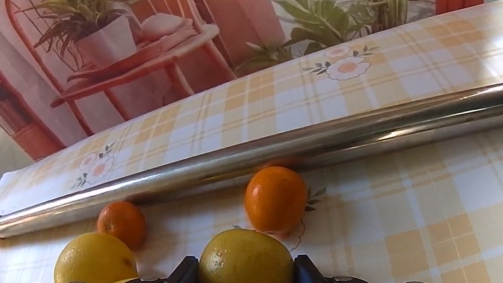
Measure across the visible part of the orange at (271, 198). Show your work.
Real span ~ 3.6 cm
Endpoints: (244, 192), (306, 207)
Apparent span = sqrt((306 - 244)**2 + (207 - 192)**2) = 64 px
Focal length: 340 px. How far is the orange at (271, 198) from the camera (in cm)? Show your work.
Distance from the camera = focal length * real span / apparent span = 340 * 3.6 / 64 = 19.1 cm
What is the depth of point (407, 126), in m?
0.178
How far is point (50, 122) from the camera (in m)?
0.772
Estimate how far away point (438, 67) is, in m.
0.228
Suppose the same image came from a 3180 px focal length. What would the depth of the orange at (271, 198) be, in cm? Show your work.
Distance from the camera = focal length * real span / apparent span = 3180 * 3.6 / 64 = 178.9 cm
